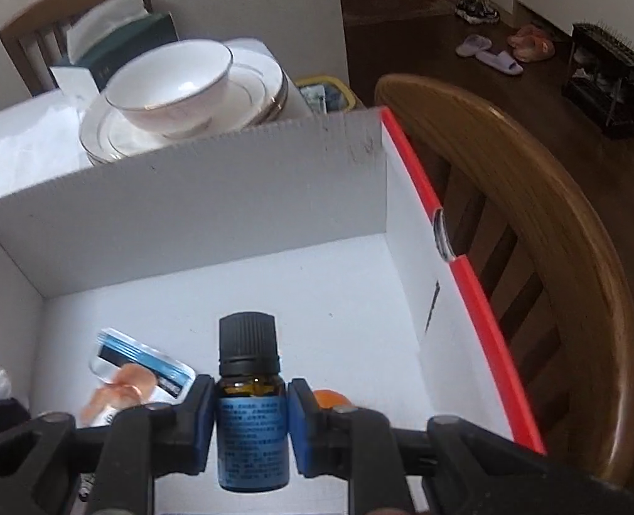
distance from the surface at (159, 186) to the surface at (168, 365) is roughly 11 cm
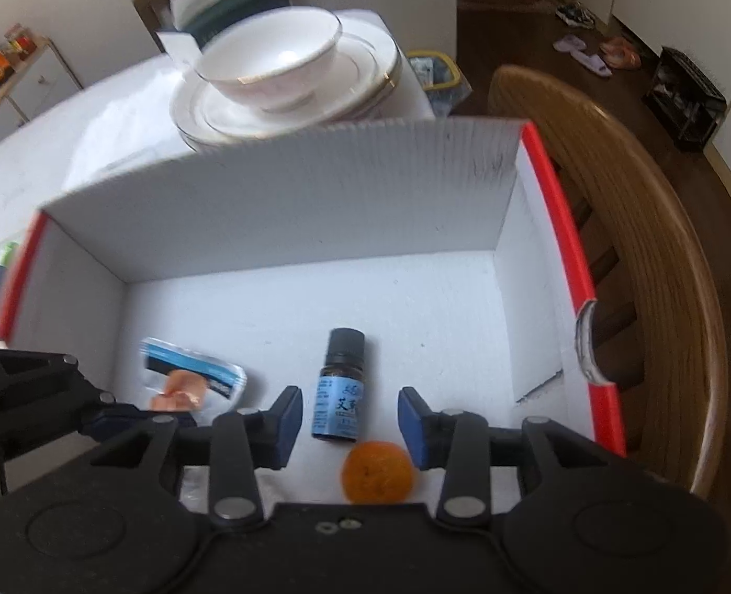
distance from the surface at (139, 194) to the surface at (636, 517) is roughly 24 cm
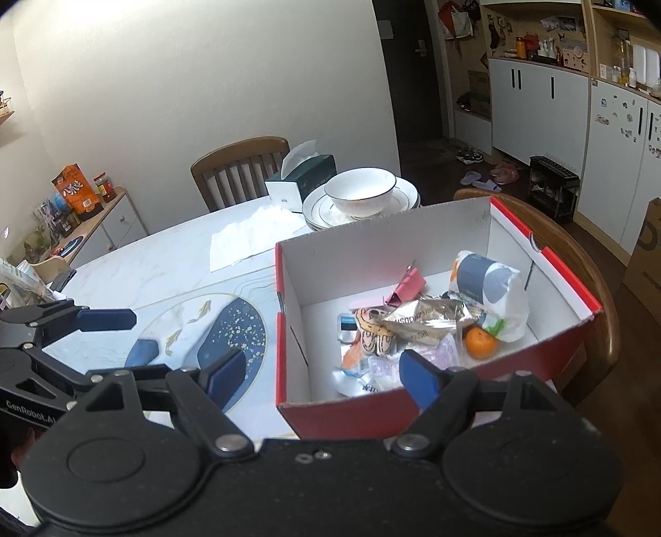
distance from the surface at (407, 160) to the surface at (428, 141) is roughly 57 cm
